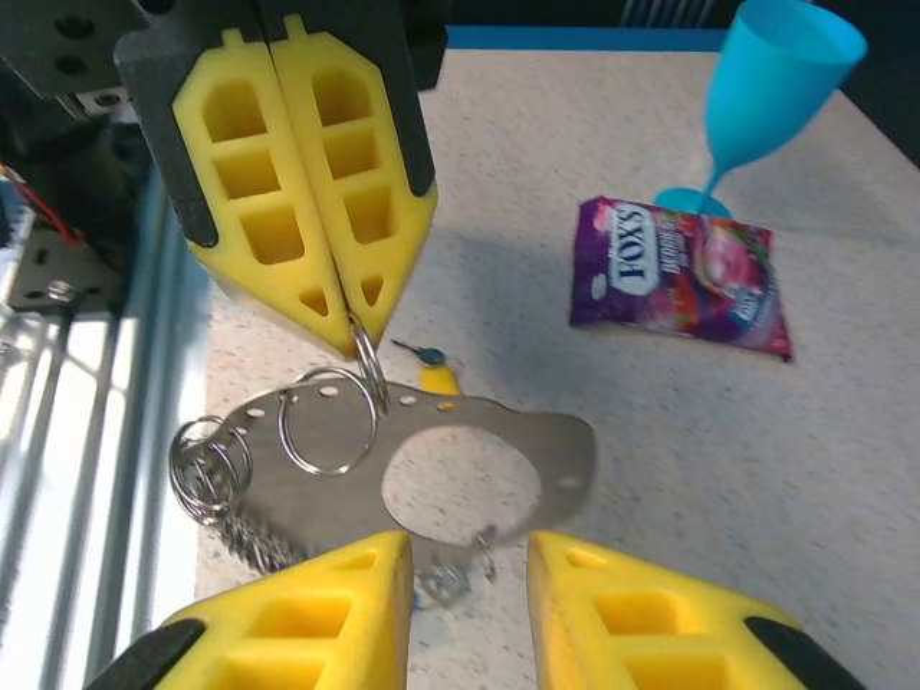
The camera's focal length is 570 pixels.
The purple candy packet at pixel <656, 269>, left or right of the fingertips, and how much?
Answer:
Right 0.141 metres
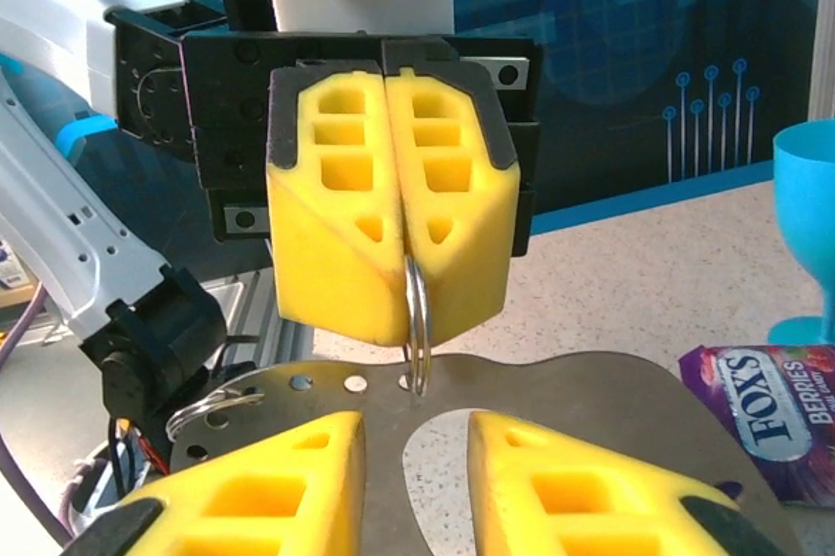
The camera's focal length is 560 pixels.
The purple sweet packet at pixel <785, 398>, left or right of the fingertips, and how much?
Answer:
Right 0.235 metres
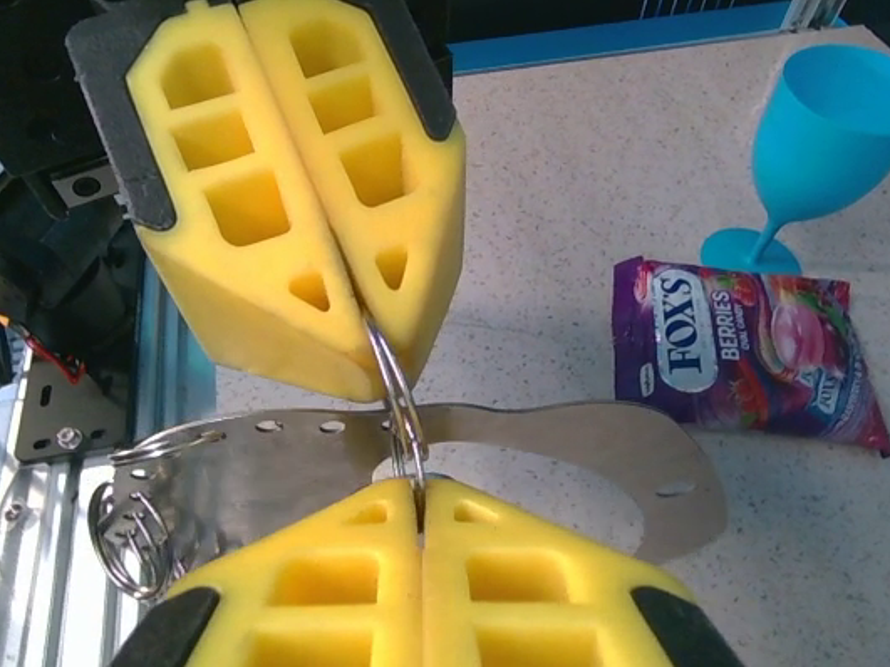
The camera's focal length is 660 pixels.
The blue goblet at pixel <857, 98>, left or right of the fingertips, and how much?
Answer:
Right 0.276 metres
